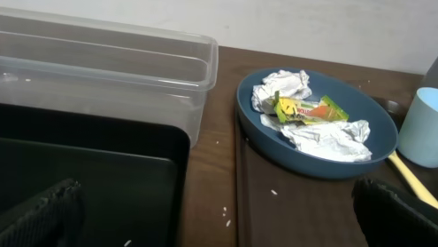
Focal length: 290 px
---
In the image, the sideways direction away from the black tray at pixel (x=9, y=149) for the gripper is right.
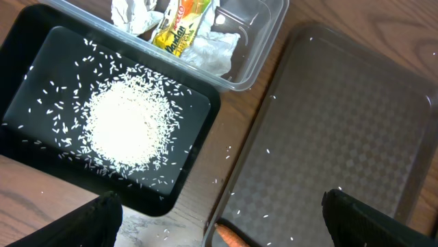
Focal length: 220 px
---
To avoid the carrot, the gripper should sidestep left.
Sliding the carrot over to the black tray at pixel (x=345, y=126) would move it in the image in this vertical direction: up.
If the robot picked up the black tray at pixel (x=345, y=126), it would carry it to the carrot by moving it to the left in the frame.
